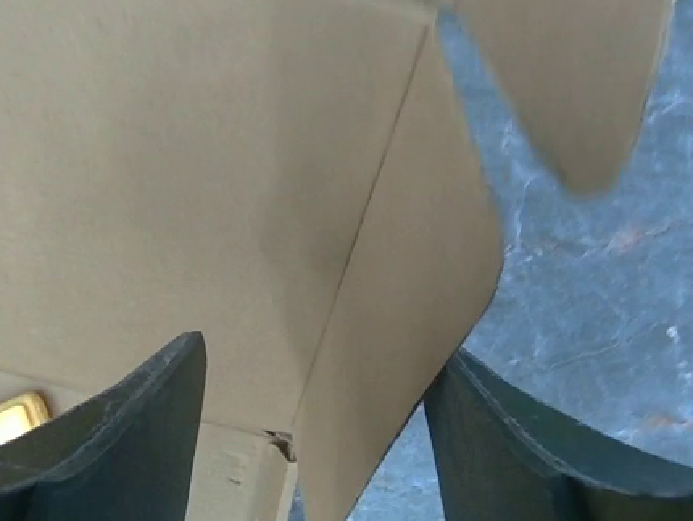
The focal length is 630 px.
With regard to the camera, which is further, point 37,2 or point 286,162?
point 286,162

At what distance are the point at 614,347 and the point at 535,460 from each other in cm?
29.0

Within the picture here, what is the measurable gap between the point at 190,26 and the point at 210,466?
229 mm

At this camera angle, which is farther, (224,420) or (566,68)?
(224,420)

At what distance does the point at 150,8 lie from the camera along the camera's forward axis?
13.5 cm

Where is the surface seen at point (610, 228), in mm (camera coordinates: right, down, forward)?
(144, -18, 351)

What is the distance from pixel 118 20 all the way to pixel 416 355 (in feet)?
0.329

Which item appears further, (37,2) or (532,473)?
(37,2)

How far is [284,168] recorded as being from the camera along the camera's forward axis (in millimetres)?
168

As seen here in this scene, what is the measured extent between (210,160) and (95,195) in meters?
0.043

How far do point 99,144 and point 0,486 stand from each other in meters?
0.123

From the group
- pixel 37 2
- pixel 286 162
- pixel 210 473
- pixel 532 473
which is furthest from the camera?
pixel 210 473

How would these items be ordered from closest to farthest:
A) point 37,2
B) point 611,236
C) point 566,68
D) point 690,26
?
point 566,68, point 37,2, point 611,236, point 690,26

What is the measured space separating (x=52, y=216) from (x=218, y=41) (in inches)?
3.70

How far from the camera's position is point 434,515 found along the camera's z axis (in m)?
0.315

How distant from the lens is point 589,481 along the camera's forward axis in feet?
0.217

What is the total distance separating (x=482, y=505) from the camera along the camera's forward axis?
0.322 ft

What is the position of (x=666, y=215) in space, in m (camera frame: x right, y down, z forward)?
(0.178, -0.025, 0.356)

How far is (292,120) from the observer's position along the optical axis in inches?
6.09

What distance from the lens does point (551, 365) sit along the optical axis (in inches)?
13.18

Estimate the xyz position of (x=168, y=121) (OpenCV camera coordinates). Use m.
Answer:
(-0.046, -0.036, 0.160)

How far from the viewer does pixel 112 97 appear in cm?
15.6

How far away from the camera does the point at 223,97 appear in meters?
0.152
